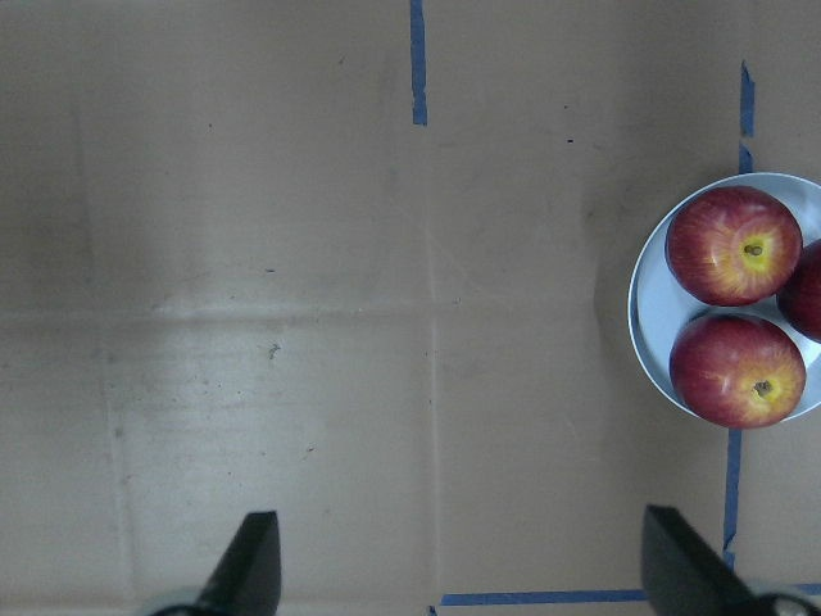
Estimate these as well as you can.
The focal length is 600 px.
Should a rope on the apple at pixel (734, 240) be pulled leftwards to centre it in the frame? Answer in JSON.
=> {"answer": "yes"}
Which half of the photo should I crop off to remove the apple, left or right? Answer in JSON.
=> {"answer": "right"}
